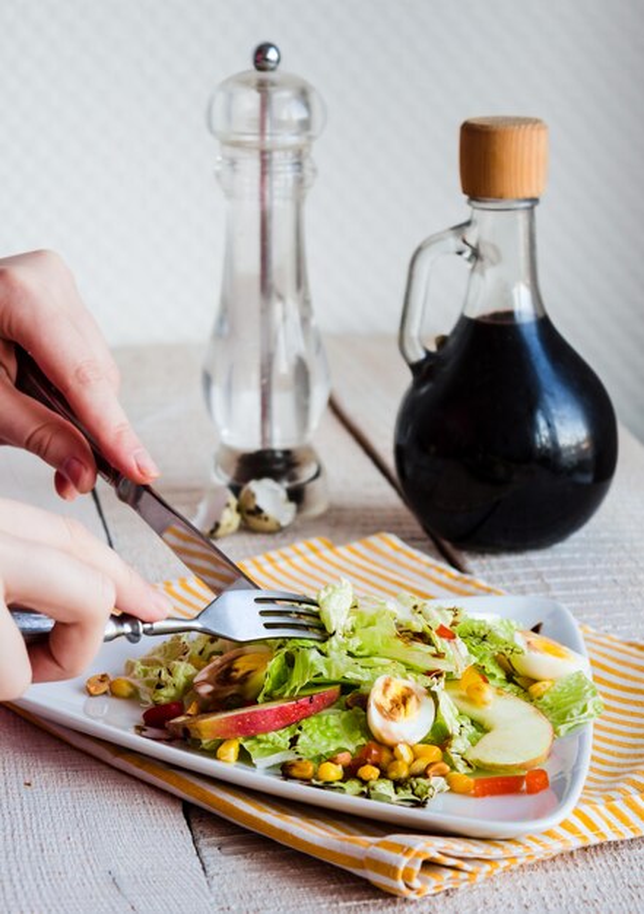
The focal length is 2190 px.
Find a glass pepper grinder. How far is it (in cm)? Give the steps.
Position in the image: (265, 285)
Endpoints: (265, 44), (300, 513)
Span in pixels = √((300 - 265)² + (513 - 44)²) = 470 px
True span ≈ 24.8 cm
Distance = focal length · true span / span in pixels = 2190 · 24.8 / 470 = 115.6 cm
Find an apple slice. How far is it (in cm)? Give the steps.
Position in the image: (253, 717)
Endpoints: (173, 733), (339, 697)
Span in pixels = √((339 - 173)² + (733 - 697)²) = 170 px
True span ≈ 6.5 cm
Distance = focal length · true span / span in pixels = 2190 · 6.5 / 170 = 83.7 cm
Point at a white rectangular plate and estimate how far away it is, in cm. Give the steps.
Position in the image: (415, 819)
Endpoints: (21, 705), (586, 771)
Span in pixels = √((586 - 21)² + (771 - 705)²) = 569 px
True span ≈ 21.6 cm
Distance = focal length · true span / span in pixels = 2190 · 21.6 / 569 = 83.1 cm
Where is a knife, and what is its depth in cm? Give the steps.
Position in the image: (136, 497)
Endpoints: (16, 345), (224, 587)
Span in pixels = √((224 - 16)² + (587 - 345)²) = 319 px
True span ≈ 13.7 cm
Distance = focal length · true span / span in pixels = 2190 · 13.7 / 319 = 94.1 cm
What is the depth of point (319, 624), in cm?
89.0
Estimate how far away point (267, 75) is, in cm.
114.9
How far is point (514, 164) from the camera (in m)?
1.039
